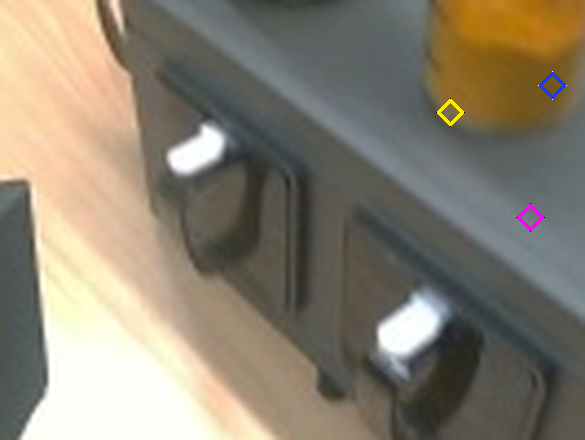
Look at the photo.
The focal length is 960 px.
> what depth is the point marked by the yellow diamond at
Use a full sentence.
Judging by eye, the point marked by the yellow diamond is 327 millimeters from the camera.
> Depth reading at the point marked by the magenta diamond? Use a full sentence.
The point marked by the magenta diamond appears at a camera distance of 301 millimeters.
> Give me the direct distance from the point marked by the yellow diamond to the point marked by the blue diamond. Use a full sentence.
Taking depth into account, the point marked by the yellow diamond and the point marked by the blue diamond are 35 millimeters apart.
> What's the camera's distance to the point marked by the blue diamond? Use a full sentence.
The z-distance from the camera to the point marked by the blue diamond is 315 millimeters.
